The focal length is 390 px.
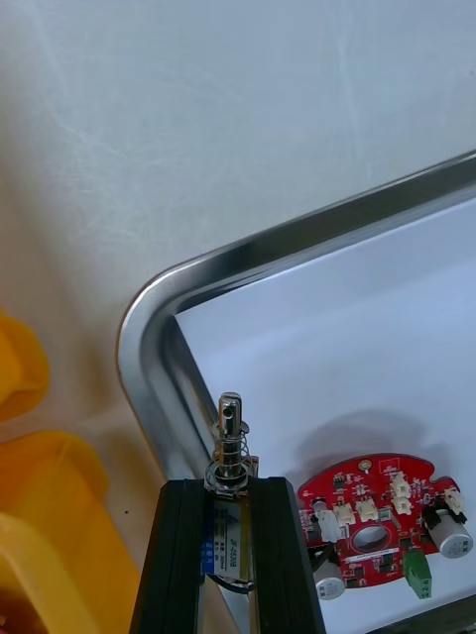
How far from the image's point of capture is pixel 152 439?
160 millimetres

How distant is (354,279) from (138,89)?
124 millimetres

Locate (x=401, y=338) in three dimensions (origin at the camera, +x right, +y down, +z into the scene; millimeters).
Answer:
(81, 14, 183)

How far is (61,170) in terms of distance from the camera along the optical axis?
0.546 ft

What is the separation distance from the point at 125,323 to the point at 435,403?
153mm

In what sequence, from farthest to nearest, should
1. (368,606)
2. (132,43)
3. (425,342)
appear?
(368,606), (425,342), (132,43)

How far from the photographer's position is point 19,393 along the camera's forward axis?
18.3 cm

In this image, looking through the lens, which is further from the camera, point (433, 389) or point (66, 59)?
point (433, 389)

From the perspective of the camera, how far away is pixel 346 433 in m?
0.19

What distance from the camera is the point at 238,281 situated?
16.9cm

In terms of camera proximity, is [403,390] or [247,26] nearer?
[247,26]

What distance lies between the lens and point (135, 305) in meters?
0.15

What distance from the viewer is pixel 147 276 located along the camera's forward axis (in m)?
0.18

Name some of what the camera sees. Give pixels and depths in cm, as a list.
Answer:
- circuit board (381, 529): 19.9 cm

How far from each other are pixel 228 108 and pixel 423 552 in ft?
0.79

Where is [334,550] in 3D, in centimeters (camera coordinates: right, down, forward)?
(5.4, 12.3, 19.6)

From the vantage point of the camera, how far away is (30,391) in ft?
0.60

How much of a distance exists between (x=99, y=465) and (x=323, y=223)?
0.15 m
